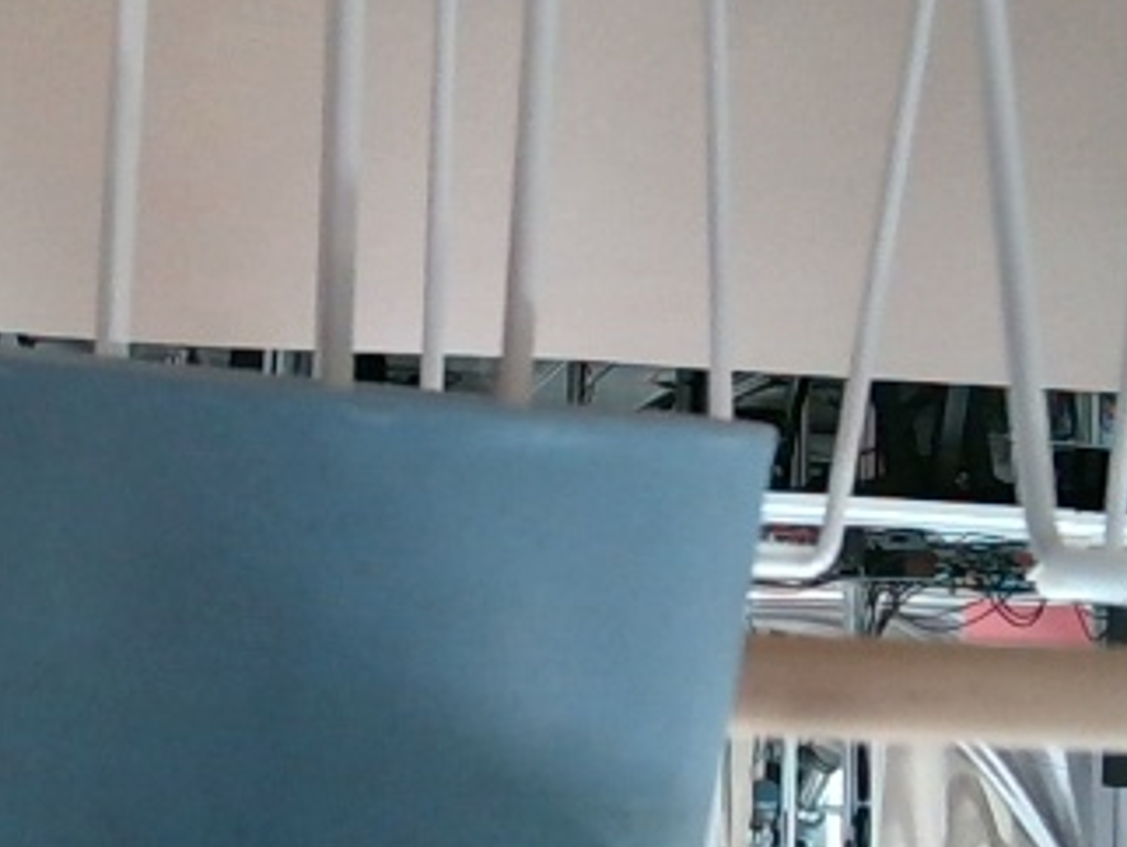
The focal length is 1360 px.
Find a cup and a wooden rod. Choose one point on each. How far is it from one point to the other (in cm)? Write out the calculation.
Cup: at (316, 806), depth ≈ 10.4 cm
Wooden rod: at (1114, 698), depth ≈ 17.1 cm
Gap across the image ≈ 9.8 cm
Depth gap = 17.1 − 10.4 = 6.7 cm
Total distance = √(gap across the image² + depth gap²) = √(9.8² + 6.7²) = 11.9 cm
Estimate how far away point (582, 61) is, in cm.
40.6
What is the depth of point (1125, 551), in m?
0.161
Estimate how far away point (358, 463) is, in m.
0.098
